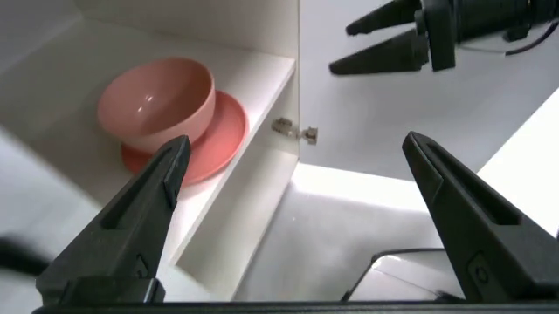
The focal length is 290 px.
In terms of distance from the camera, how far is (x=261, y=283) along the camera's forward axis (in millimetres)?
685

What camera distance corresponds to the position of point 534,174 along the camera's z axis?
0.833 metres

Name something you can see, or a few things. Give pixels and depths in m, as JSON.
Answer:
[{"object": "pink bowl", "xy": [157, 99], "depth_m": 0.418}, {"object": "pink plate", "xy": [222, 131], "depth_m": 0.404}]

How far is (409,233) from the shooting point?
74.6 centimetres

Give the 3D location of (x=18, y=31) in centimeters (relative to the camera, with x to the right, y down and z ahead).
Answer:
(-50.2, -25.2, 55.1)

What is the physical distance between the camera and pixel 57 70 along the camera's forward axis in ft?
1.784

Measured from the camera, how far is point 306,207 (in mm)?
804

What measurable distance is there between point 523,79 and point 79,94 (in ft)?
2.411

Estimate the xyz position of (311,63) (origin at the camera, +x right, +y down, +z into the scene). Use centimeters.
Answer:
(5.9, -18.0, 52.2)

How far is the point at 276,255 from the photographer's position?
0.726 meters

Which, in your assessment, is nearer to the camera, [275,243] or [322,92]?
[322,92]

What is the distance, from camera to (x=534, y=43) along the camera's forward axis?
0.408 meters

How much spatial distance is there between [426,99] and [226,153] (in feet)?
1.251

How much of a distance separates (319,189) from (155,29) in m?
0.572

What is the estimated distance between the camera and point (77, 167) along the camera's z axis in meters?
0.391

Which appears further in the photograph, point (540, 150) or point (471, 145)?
point (540, 150)

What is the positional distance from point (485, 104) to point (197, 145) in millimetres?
491

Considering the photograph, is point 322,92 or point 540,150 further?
point 540,150
